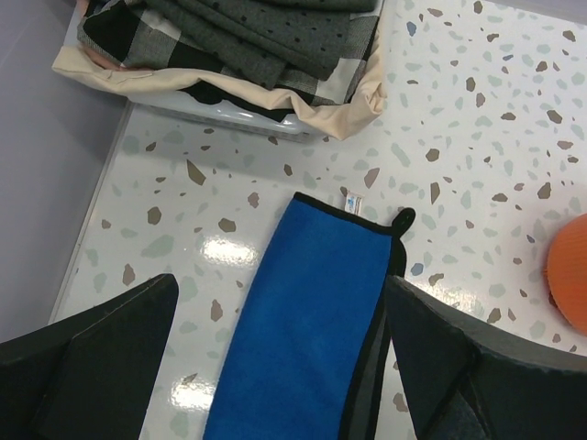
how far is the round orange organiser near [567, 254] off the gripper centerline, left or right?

Should be 27.5 centimetres to the right.

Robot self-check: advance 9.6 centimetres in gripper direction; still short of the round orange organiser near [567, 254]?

Yes.

